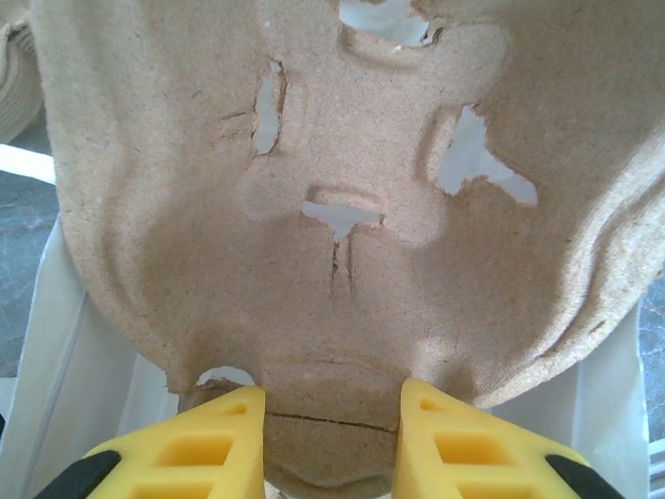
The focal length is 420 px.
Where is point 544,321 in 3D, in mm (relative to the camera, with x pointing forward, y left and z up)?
(87, -44, -15)

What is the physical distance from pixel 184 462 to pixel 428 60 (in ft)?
0.31

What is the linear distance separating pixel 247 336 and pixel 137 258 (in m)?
0.03

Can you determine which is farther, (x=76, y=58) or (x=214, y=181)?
(x=214, y=181)

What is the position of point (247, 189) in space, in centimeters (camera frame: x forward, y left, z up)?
(10.7, 2.2, 1.5)

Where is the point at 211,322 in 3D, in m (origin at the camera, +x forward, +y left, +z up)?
(0.100, 0.029, -0.017)

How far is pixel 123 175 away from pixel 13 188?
0.994 ft

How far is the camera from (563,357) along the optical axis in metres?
0.09

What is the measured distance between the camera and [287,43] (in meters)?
0.09

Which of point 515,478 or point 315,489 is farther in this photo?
point 315,489

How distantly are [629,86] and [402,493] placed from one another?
80 millimetres

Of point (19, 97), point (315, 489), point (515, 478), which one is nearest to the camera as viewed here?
point (515, 478)

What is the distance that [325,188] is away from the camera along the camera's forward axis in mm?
109

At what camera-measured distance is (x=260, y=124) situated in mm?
102

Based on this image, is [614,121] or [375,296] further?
[375,296]

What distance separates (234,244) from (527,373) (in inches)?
2.90

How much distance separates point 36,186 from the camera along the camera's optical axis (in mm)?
313

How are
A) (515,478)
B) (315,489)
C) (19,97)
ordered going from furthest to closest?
(19,97) > (315,489) > (515,478)

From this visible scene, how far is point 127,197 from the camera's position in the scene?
8.5cm

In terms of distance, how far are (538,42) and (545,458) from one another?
75 millimetres

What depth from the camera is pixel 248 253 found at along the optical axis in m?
0.11

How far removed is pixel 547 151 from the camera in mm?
85

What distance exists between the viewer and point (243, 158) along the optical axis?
103 mm
